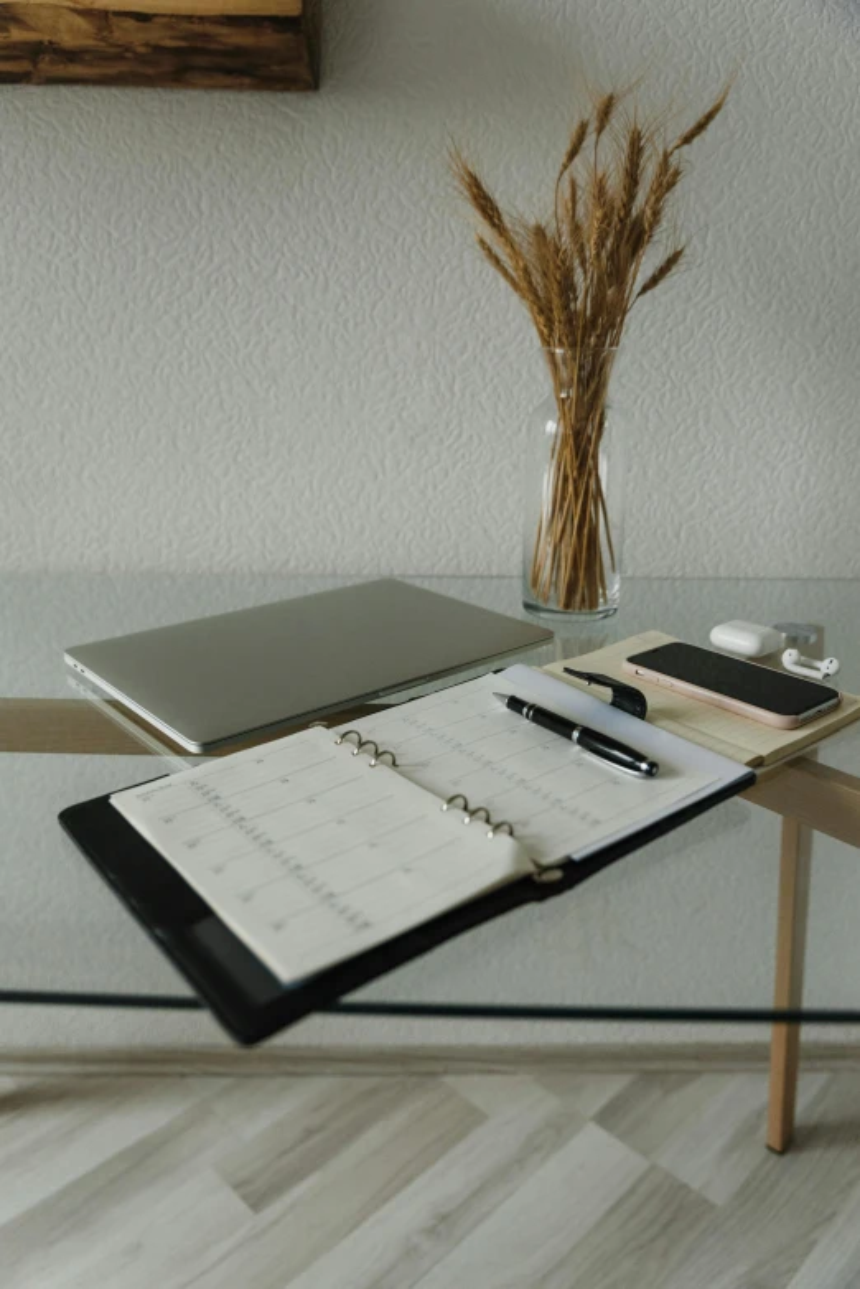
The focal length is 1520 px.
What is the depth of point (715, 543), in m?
1.403
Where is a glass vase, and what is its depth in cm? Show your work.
Pixel: (575, 490)
Edge pixels: (569, 615), (582, 348)
Size in pixels = √((582 − 569)² + (615 − 348)²) = 267 px
Real size ≈ 21.1 cm
Distance from the camera = focal length × real size / size in pixels = 1520 × 21.1 / 267 = 120.1 cm
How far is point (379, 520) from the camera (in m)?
1.382
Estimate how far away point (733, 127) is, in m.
1.282
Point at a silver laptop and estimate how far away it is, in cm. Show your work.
Pixel: (295, 658)
Edge pixels: (91, 684), (549, 632)
Size in pixels = √((549 − 91)² + (684 − 632)²) = 461 px
Real size ≈ 33.0 cm
Distance from the camera = focal length × real size / size in pixels = 1520 × 33.0 / 461 = 108.8 cm
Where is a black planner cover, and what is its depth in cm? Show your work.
Pixel: (243, 970)
Edge pixels: (144, 925), (752, 782)
Size in pixels = √((752 − 144)² + (925 − 782)²) = 625 px
Real size ≈ 31.3 cm
Distance from the camera = focal length × real size / size in pixels = 1520 × 31.3 / 625 = 76.1 cm
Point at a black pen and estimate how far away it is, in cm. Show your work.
Pixel: (582, 737)
Edge pixels: (493, 694), (656, 772)
Size in pixels = √((656 − 493)² + (772 − 694)²) = 181 px
Real size ≈ 10.9 cm
Distance from the camera = focal length × real size / size in pixels = 1520 × 10.9 / 181 = 91.5 cm
